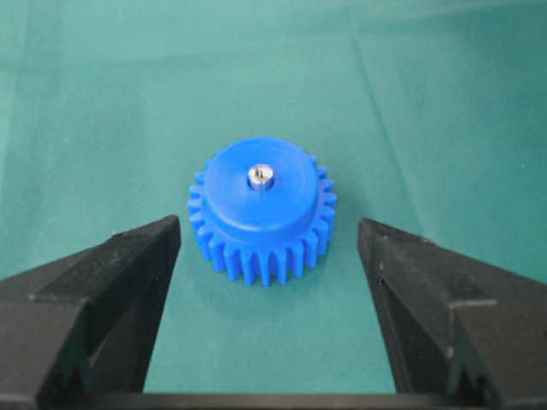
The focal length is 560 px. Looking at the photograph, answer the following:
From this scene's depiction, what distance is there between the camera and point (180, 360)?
28.0 centimetres

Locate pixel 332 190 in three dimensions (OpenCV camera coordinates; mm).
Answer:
(38, -13, 333)

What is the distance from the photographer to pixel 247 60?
39.3cm

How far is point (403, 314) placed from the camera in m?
0.127

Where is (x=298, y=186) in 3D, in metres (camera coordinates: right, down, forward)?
(0.015, -0.014, 0.283)

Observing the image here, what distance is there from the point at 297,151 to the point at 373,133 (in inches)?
3.19

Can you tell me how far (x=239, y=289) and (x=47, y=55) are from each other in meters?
0.235

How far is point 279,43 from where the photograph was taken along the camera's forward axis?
0.402m

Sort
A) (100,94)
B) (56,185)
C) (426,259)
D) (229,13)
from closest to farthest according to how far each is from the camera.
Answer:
(426,259) → (56,185) → (100,94) → (229,13)

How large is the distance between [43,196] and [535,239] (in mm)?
288

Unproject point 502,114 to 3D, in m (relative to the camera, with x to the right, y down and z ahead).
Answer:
(0.150, -0.064, 0.359)

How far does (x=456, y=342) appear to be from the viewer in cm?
9.8

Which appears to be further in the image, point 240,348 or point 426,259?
point 240,348

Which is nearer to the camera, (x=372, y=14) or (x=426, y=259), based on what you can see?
(x=426, y=259)

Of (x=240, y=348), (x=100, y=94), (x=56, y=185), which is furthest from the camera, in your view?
(x=100, y=94)

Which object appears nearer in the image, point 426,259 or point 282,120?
point 426,259

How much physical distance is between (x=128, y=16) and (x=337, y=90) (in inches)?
6.81

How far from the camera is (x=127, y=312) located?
0.410ft

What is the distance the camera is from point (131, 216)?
1.073 feet

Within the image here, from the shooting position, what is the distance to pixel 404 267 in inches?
4.74

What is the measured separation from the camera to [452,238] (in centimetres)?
31.3

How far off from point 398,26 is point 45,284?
366 millimetres

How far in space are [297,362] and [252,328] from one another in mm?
29
